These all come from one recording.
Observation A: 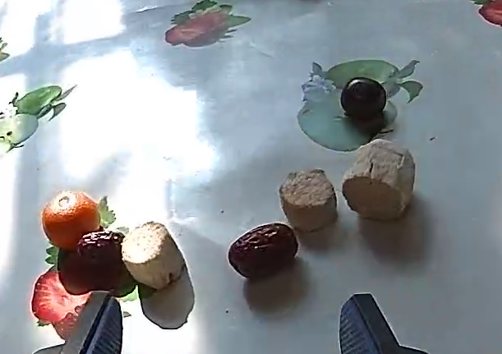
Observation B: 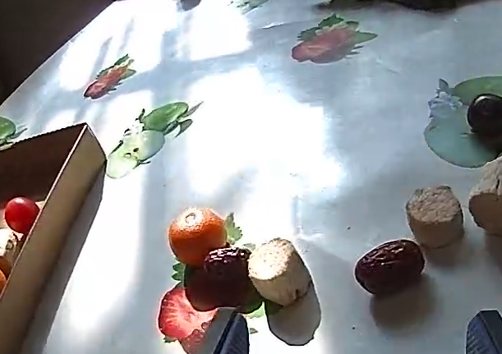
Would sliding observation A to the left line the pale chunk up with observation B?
no
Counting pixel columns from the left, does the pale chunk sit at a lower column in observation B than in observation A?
no
